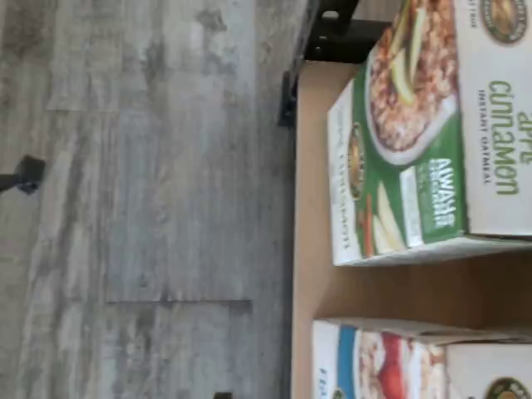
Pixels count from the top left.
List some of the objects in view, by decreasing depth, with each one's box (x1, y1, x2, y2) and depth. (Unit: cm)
- blue and white oatmeal box: [313, 321, 446, 399], 28.5 cm
- green oatmeal box: [328, 0, 532, 265], 22.1 cm

